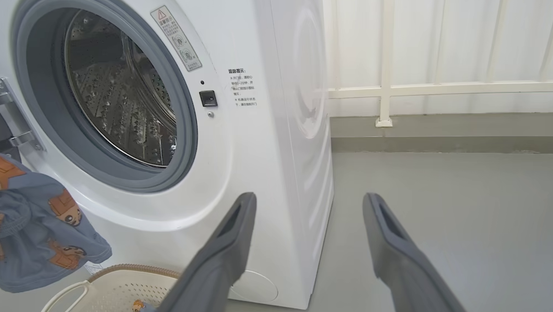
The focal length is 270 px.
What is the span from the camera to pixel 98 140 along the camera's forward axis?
1.889 feet

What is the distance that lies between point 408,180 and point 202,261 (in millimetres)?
914

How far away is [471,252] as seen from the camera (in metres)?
0.58

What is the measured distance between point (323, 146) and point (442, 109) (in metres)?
0.79

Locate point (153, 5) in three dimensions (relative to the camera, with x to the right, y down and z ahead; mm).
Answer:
(-147, -181, 333)

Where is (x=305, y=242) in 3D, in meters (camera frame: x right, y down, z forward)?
(0.057, 0.164, 0.507)

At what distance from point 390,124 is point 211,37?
956 mm

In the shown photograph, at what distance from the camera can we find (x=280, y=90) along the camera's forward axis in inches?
14.21

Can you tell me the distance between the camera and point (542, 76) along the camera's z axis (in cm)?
88.7

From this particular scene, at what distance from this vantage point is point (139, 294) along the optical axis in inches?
23.07

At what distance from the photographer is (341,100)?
46.81 inches

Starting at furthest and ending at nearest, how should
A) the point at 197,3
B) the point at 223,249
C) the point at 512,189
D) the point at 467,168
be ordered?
the point at 467,168 > the point at 512,189 > the point at 197,3 > the point at 223,249

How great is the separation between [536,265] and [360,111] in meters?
0.82

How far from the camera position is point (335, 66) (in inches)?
42.65

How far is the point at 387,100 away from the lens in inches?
41.35

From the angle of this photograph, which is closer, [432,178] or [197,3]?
[197,3]

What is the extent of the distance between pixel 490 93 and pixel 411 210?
0.71 metres

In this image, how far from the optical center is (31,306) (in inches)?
27.74

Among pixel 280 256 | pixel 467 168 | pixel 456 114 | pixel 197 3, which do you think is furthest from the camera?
pixel 456 114

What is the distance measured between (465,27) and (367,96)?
418 millimetres

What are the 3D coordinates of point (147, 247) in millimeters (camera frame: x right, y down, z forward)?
(-258, 185, 566)

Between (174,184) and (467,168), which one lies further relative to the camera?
(467,168)

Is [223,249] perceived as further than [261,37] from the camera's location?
No
